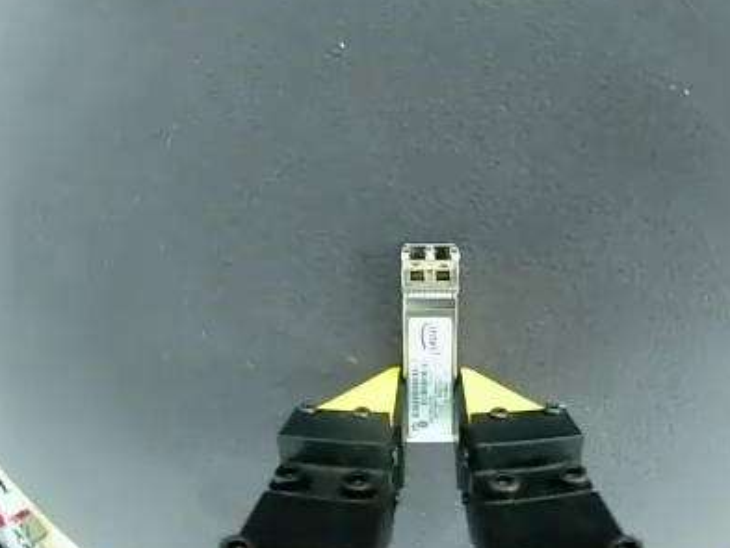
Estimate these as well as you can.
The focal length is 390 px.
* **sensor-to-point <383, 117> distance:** 96 mm
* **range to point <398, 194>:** 98 mm
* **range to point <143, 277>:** 119 mm
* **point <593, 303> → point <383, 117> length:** 76 mm
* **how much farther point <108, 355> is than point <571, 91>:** 46 mm
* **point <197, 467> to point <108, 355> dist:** 54 mm
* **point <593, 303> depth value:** 92 mm
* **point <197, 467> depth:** 130 mm
